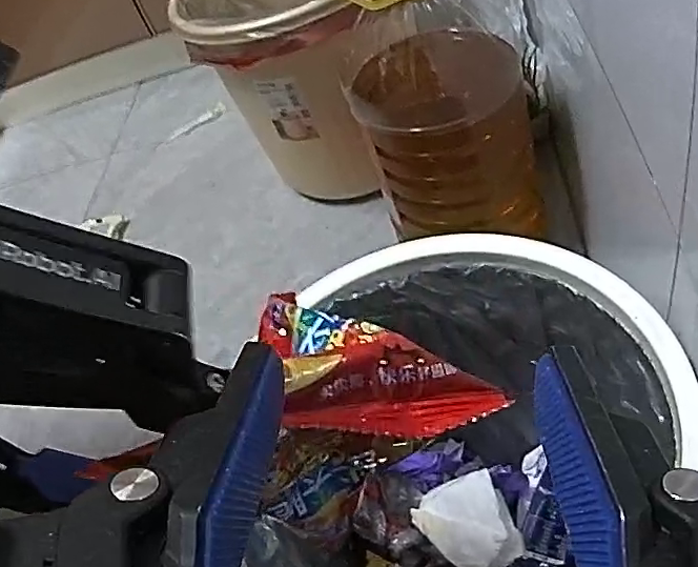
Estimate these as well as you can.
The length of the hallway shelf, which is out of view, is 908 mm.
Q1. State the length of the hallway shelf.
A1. The hallway shelf is 908 mm long.

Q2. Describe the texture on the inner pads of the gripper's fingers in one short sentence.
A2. The blue pads are covered in fine parallel ridges.

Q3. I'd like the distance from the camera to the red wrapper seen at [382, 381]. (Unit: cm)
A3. 15.9

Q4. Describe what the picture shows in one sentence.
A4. A robot gripper with blue-padded fingers is over a white-rimmed bin full of wrappers, with a beige bin and a large clear container of amber liquid behind it on a tiled floor.

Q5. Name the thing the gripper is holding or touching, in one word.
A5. Wrapper

